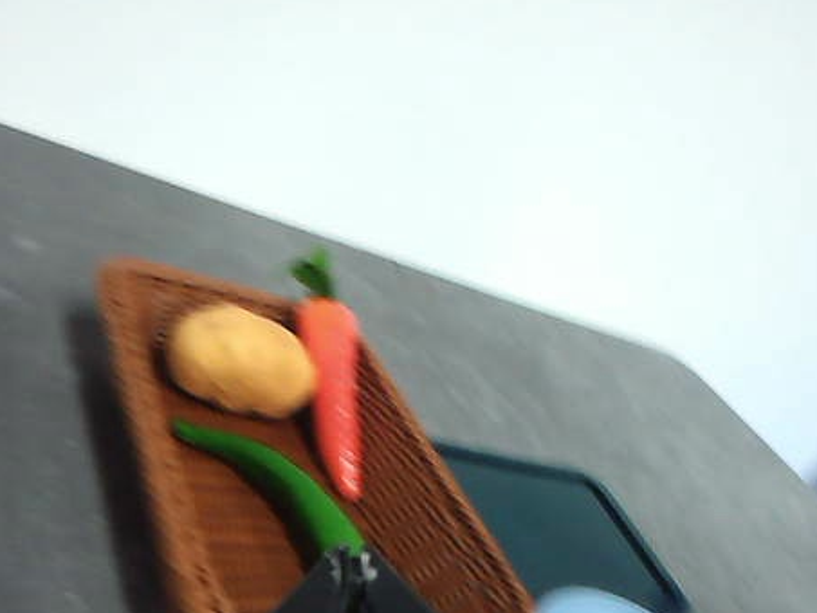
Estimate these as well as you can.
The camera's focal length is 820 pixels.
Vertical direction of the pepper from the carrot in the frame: down
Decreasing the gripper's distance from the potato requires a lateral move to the left.
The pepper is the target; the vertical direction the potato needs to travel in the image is down.
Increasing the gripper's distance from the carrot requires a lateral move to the right.
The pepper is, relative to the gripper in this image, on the left.
